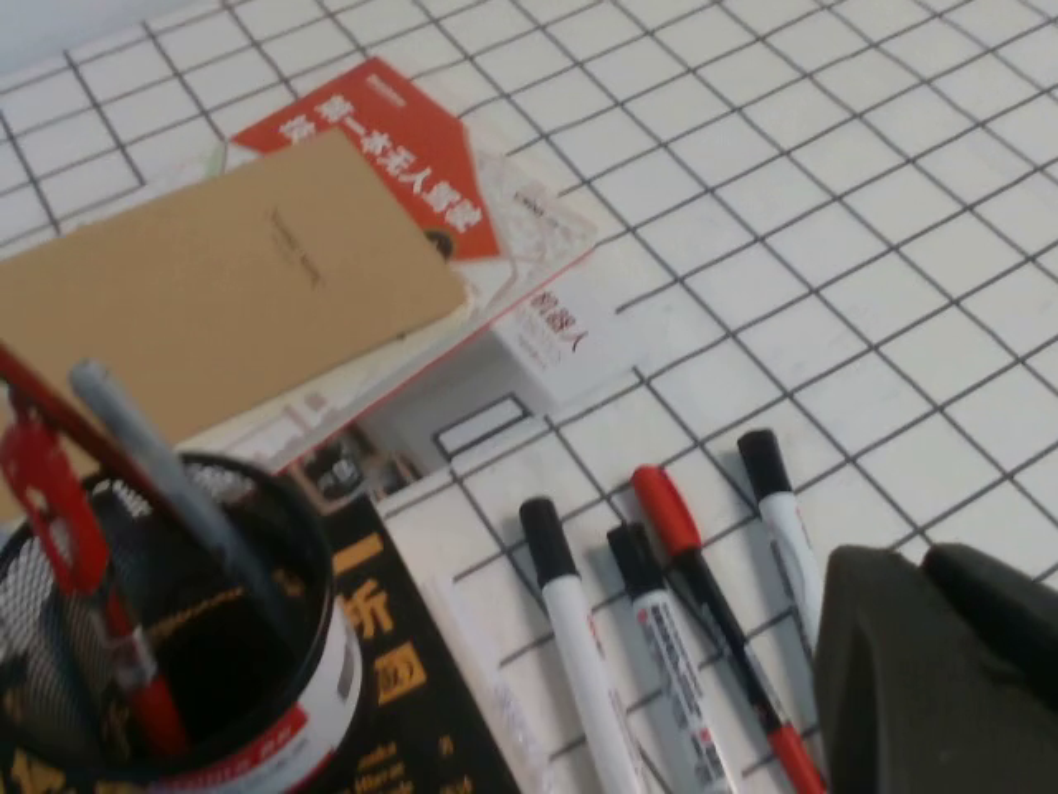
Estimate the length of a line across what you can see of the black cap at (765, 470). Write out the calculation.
Actual size ~ 2.8 cm
Edge pixels: (753, 430), (773, 493)
Size in the image = sqrt((773 - 753)**2 + (493 - 430)**2) = 66 px
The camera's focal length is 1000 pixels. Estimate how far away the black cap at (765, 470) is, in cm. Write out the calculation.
Depth = focal length * actual size / size in the image = 1000 * 2.8 / 66 = 42.4 cm
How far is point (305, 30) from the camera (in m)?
0.586
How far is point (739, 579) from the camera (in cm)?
39.2
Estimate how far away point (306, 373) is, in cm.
42.3
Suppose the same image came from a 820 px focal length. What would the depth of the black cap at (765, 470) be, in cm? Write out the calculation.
Depth = focal length * actual size / size in the image = 820 * 2.8 / 66 = 34.8 cm
